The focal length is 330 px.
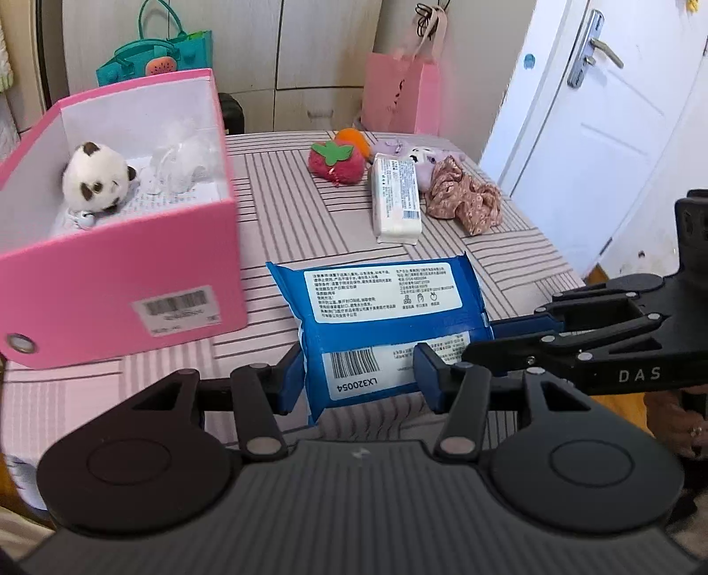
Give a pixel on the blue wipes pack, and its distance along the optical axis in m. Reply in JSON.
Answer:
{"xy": [376, 305], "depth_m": 0.167}

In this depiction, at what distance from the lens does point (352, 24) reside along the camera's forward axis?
891 millimetres

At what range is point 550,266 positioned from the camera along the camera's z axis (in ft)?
1.122

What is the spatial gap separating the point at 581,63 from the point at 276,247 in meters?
0.777

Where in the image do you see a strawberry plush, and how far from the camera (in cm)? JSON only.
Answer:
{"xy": [334, 162], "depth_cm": 34.4}

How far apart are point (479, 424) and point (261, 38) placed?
3.669 feet

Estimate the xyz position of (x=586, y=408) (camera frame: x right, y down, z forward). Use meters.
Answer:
(0.060, 0.036, 0.066)

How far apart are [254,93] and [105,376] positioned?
41.00 inches

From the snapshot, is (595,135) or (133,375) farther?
(595,135)

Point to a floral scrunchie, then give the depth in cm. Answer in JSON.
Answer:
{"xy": [465, 199], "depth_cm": 34.1}

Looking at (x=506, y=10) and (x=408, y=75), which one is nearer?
(x=506, y=10)

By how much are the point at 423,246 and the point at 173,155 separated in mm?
277

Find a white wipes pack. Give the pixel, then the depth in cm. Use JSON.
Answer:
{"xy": [396, 199], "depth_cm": 30.7}

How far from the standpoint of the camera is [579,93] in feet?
1.915

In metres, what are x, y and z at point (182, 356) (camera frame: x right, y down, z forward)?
(-0.119, 0.056, 0.197)

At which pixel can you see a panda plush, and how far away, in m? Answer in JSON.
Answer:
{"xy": [95, 177], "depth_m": 0.223}

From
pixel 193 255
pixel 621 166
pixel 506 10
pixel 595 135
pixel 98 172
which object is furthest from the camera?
pixel 621 166

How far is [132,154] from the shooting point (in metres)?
0.324

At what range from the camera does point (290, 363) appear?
0.122 m

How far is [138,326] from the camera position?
0.169 m

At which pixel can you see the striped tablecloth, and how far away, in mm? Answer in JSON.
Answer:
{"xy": [310, 221], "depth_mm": 313}

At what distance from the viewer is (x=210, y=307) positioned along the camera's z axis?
0.185m

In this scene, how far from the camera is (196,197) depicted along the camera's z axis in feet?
0.996
